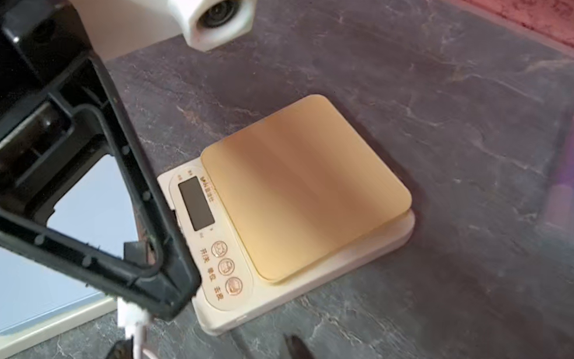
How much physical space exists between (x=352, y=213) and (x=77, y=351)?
0.748ft

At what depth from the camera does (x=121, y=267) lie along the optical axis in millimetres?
113

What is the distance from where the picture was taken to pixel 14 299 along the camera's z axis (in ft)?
0.89

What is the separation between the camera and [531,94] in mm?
403

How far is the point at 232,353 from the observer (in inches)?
11.30

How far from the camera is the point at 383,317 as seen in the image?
302 millimetres

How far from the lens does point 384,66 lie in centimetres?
42.8

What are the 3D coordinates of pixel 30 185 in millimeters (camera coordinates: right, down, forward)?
(-81, 2, 110)

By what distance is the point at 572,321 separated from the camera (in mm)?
305

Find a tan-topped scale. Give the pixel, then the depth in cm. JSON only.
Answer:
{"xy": [301, 187], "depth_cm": 31.5}

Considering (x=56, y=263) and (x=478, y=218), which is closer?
(x=56, y=263)

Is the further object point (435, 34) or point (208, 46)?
point (435, 34)

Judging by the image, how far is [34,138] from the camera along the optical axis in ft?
0.35

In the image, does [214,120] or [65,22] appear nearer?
[65,22]

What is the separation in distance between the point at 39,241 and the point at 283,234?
0.20m

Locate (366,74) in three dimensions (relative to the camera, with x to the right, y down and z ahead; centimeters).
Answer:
(7.6, -10.3, 42.4)

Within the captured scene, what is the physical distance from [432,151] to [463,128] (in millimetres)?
37

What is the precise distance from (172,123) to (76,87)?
291 millimetres
